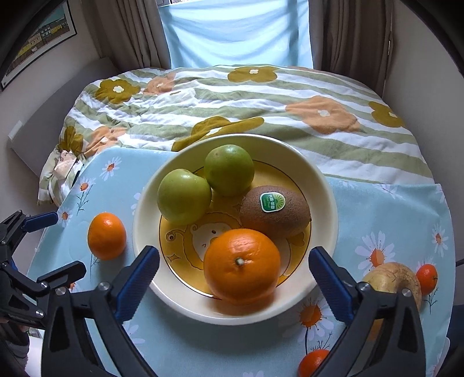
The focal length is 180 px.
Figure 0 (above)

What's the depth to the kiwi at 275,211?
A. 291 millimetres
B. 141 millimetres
B. 141 millimetres
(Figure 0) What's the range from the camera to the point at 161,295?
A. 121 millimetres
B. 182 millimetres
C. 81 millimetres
A. 121 millimetres
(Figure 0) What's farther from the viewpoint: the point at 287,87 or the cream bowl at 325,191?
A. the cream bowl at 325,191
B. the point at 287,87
B. the point at 287,87
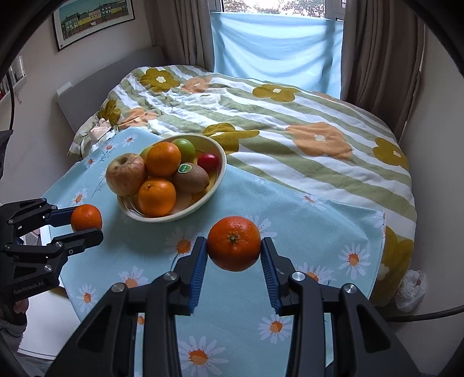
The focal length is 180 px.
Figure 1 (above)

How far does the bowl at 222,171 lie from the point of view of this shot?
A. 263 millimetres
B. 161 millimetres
A. 263 millimetres
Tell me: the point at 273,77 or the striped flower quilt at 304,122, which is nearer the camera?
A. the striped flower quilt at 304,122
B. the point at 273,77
A. the striped flower quilt at 304,122
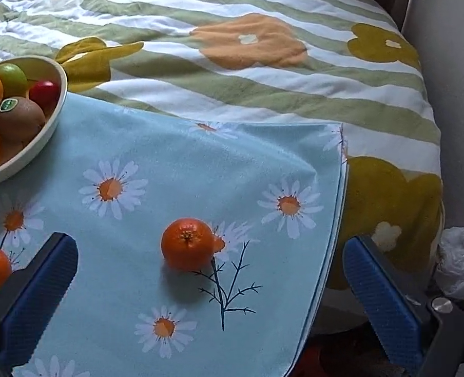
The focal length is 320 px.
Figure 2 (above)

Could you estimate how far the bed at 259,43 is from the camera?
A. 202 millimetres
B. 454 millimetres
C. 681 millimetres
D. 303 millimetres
C. 681 millimetres
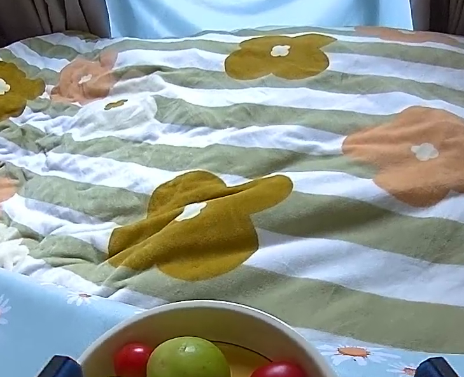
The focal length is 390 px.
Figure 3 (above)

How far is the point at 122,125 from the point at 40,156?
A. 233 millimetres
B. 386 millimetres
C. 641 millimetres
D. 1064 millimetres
A. 233 millimetres
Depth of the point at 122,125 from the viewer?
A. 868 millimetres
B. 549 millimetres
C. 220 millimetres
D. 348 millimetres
A. 868 millimetres
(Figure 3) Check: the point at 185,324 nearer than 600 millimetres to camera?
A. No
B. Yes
B. Yes
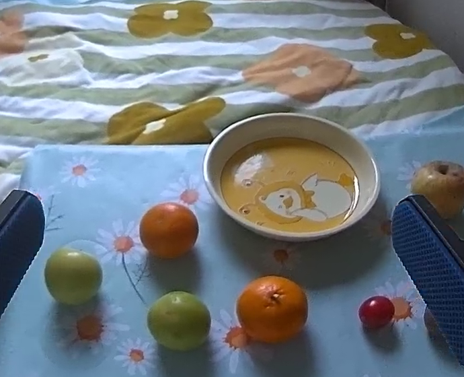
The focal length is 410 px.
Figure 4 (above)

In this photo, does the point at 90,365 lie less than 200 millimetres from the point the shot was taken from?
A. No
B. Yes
A. No
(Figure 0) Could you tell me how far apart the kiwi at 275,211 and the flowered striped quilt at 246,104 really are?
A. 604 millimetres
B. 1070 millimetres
A. 604 millimetres
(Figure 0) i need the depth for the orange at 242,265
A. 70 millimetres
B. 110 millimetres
B. 110 millimetres
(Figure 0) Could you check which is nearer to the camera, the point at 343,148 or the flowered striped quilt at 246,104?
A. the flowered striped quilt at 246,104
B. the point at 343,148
B. the point at 343,148
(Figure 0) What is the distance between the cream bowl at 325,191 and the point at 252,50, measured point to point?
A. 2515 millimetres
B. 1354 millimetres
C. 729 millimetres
B. 1354 millimetres
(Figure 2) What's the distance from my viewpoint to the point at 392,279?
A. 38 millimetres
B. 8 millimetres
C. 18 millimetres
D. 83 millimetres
D. 83 millimetres
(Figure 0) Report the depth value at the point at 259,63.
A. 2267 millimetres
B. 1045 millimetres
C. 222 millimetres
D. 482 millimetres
B. 1045 millimetres
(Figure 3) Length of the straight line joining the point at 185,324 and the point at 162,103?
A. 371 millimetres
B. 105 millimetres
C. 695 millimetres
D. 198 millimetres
C. 695 millimetres
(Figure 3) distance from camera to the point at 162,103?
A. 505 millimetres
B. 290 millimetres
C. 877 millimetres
C. 877 millimetres
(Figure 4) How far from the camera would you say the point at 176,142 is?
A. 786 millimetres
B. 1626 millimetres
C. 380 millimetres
A. 786 millimetres
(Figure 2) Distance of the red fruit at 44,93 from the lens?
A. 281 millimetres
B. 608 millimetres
A. 281 millimetres
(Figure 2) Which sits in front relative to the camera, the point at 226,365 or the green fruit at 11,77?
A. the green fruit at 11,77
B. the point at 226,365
B. the point at 226,365
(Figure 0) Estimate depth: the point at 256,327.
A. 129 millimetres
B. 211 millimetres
A. 129 millimetres
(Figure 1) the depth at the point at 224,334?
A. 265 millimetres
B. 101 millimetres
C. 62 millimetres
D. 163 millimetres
D. 163 millimetres
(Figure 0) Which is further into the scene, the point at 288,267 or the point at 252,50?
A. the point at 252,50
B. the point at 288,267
A. the point at 252,50
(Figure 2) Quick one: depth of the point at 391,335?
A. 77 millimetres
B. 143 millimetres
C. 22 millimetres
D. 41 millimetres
A. 77 millimetres
